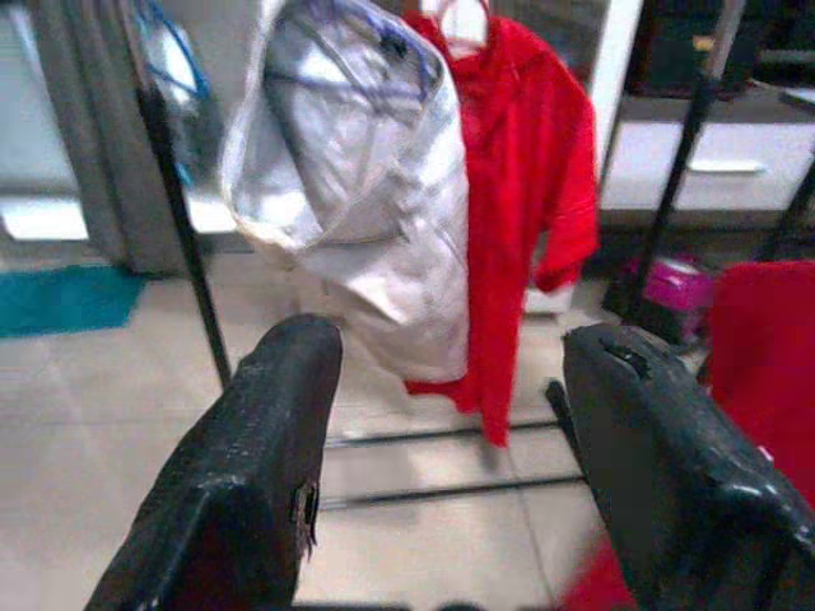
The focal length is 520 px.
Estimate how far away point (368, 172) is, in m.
0.632
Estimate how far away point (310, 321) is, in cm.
9.2
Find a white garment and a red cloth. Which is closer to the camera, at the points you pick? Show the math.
White garment: pixel (344, 172), depth ≈ 65.7 cm
Red cloth: pixel (527, 115), depth ≈ 57.9 cm
Comparison: 57.9 < 65.7
Closer: red cloth
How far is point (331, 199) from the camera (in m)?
0.694
